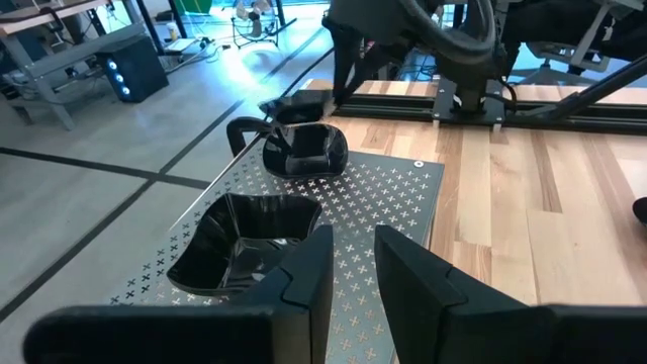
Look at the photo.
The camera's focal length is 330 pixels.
Prompt: Where along the depth axis is the spot at pixel (63, 273), counting from the camera in feet?
Response: 5.0 feet

Prompt: Which is at less depth: the spot at pixel (135, 30) or the spot at pixel (257, 155)?
Response: the spot at pixel (257, 155)

Prompt: What's the depth of the spot at pixel (69, 193) in this frame in feet?
Response: 6.7 feet

Prompt: Please report the distance between the lens and the spot at pixel (130, 47). Measure in feet.
Response: 9.6 feet

Prompt: The spot at pixel (542, 193) is how far from the camera in feet?
Response: 1.5 feet

Prompt: For this image, determine the depth of the spot at pixel (121, 70). Measure in feet.
Response: 9.5 feet

